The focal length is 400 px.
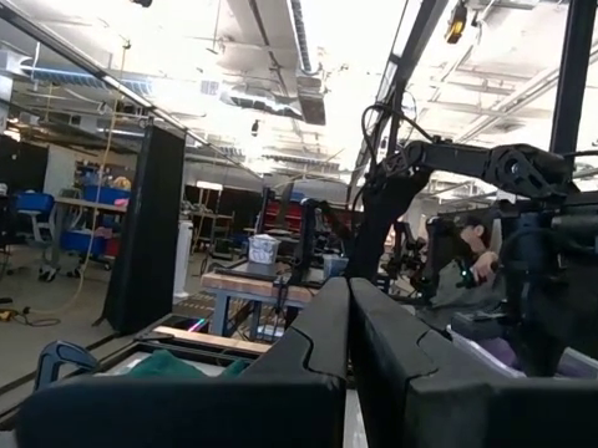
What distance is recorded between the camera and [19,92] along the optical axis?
221.21 inches

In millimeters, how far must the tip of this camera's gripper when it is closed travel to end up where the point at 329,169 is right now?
5646

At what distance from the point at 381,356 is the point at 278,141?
572.7 centimetres

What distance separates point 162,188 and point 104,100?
9.551 feet

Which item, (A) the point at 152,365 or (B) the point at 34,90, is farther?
(B) the point at 34,90

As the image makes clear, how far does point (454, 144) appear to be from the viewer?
1.782 ft

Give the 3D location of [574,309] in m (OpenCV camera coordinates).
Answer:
(0.276, 0.085, 0.389)

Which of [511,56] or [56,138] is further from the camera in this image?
[56,138]

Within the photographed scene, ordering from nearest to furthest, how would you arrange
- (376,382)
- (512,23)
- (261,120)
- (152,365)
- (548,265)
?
(376,382) < (548,265) < (152,365) < (512,23) < (261,120)

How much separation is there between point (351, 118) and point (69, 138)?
3.970 metres

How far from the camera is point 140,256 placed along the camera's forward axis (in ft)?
11.607

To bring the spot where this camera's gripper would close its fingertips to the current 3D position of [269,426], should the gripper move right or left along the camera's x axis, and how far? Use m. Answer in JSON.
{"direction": "left", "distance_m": 0.017}

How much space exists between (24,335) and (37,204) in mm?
2237

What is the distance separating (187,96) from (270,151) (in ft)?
4.321

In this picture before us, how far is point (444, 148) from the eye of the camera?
0.554 metres

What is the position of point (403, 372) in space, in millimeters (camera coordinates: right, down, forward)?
(16, 23, 61)

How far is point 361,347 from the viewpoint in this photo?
0.085 m

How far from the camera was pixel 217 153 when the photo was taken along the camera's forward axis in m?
5.766

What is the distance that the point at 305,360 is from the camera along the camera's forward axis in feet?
0.203

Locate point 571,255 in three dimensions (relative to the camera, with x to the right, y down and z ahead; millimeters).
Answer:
(272, 32, 389)

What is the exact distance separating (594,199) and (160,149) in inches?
145.32

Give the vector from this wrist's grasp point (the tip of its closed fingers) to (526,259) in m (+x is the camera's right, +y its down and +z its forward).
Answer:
(0.228, 0.018, 0.310)

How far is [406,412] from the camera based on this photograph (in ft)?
0.196

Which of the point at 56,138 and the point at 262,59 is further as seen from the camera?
the point at 56,138

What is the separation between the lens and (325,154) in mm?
5616

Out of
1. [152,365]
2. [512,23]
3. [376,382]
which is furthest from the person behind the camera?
[512,23]

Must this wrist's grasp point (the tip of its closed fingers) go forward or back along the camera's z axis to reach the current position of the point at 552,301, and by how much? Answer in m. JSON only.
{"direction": "forward", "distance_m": 0.294}
